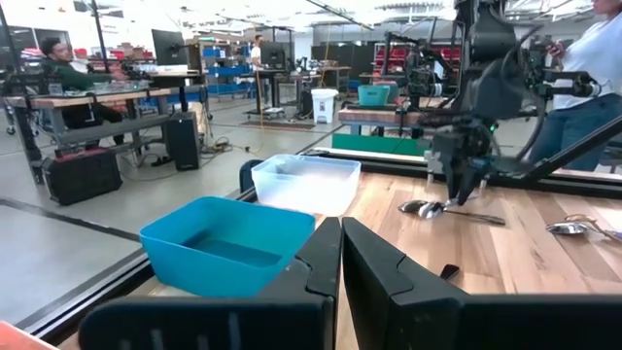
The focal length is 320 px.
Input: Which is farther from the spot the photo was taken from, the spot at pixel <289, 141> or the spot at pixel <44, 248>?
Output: spot at pixel <289, 141>
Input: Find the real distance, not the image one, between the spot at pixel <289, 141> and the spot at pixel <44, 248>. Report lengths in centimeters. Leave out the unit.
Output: 289
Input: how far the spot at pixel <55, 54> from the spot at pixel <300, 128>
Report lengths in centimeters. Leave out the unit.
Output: 316
